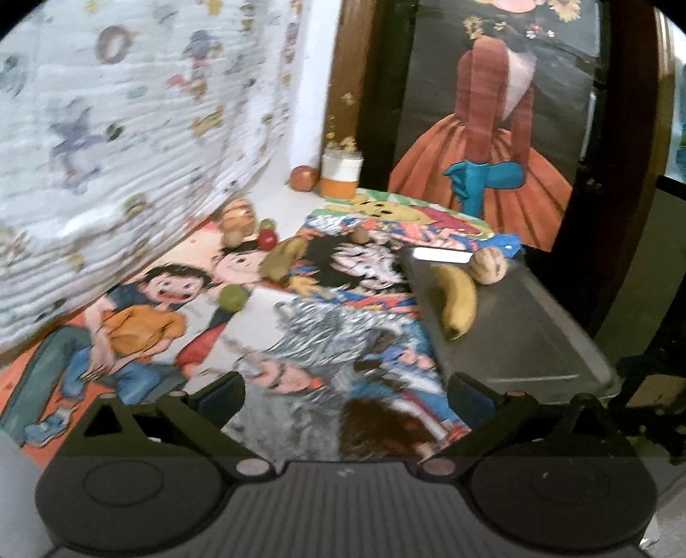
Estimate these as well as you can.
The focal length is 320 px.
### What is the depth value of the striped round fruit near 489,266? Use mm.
Depth: 373 mm.

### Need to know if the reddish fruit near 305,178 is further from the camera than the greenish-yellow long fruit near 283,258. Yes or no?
yes

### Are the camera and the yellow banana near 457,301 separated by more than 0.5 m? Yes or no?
no

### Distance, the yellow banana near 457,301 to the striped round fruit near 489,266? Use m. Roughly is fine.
Somewhere around 0.12 m.

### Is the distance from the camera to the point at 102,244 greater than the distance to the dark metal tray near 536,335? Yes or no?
no

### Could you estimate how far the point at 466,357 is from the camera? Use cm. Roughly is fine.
Estimated at 26 cm.

